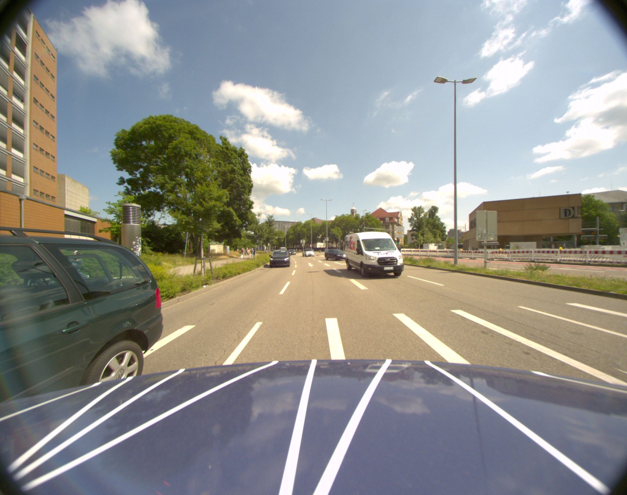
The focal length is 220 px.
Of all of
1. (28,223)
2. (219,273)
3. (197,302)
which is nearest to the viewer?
(197,302)

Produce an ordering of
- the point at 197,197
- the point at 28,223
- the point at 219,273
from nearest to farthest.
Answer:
the point at 197,197, the point at 219,273, the point at 28,223

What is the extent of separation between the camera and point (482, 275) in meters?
10.5

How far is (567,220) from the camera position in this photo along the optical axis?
86.5ft

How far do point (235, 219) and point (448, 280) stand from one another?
25.1 meters

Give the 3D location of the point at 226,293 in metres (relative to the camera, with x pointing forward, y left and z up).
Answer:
(8.85, 3.54, -1.73)

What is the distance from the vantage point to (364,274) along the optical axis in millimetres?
11399

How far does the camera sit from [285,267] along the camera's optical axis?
20.0 m

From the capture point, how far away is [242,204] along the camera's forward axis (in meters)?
31.1

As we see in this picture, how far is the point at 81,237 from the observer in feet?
70.4

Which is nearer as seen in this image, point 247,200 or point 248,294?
point 248,294

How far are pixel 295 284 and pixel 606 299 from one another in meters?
9.86

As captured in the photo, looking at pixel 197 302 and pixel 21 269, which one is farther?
pixel 197 302

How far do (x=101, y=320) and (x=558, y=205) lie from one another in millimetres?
40516

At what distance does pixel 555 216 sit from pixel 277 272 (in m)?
34.2

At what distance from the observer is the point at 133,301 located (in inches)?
101

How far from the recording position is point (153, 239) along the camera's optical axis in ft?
115

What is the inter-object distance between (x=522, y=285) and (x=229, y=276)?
42.4ft

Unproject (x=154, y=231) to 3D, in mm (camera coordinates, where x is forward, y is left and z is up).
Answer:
(33743, 24557, 2810)

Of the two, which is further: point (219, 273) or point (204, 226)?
point (219, 273)

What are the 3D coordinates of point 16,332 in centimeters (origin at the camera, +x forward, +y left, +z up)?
(173, 235, -65)

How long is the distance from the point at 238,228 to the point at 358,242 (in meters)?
25.8

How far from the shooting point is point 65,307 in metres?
1.82
